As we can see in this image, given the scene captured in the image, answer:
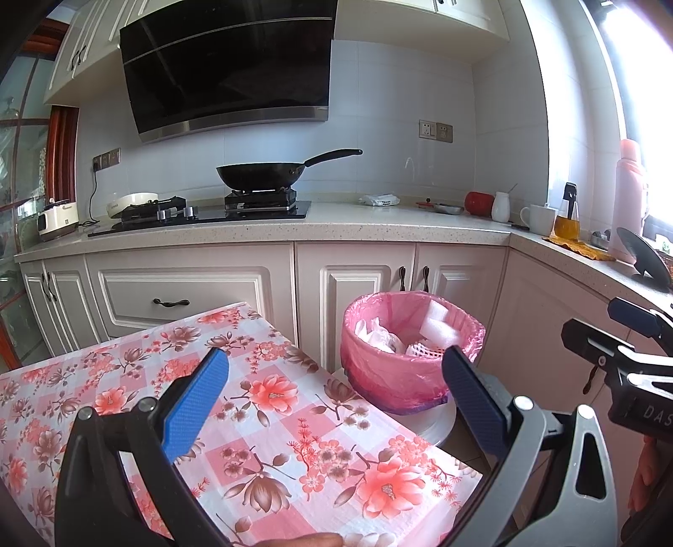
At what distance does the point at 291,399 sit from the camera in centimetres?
34.5

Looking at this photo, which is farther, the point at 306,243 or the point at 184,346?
the point at 306,243

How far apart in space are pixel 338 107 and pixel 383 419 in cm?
113.2

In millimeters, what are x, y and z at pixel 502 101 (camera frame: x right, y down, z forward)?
(710, -742, 737)

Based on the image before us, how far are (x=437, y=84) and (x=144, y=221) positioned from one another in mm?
1353

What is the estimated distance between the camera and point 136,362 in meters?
0.37

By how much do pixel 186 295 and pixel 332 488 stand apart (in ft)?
1.98

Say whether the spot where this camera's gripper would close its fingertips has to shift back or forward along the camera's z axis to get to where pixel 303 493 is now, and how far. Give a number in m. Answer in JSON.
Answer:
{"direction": "forward", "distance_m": 0.075}

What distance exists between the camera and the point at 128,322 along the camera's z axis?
25.47 inches

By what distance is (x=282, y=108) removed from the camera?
856 mm

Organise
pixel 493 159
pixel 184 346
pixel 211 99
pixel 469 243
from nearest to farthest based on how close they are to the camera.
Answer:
pixel 184 346 → pixel 469 243 → pixel 211 99 → pixel 493 159

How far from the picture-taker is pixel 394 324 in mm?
551

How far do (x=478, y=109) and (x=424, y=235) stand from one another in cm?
93.9

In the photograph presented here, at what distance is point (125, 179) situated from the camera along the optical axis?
0.97 metres

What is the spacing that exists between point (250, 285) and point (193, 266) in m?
0.16

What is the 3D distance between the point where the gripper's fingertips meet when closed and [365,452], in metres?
0.22

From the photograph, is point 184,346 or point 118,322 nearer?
point 184,346

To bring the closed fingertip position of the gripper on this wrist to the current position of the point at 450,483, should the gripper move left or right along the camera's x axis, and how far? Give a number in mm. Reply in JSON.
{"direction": "right", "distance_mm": 132}

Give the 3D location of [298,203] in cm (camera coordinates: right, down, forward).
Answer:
(-13.9, -27.4, 93.9)

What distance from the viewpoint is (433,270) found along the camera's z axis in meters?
0.64

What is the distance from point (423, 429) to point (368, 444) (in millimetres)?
213

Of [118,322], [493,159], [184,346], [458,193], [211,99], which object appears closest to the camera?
[184,346]

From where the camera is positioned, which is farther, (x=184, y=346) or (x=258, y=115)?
(x=258, y=115)

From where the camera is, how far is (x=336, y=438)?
28.2 cm

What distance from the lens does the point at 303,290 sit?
636 mm

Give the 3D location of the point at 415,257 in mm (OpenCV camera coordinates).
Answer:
(197, -48, 620)

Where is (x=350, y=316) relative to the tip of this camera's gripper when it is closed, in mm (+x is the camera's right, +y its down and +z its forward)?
(26, 34, 317)
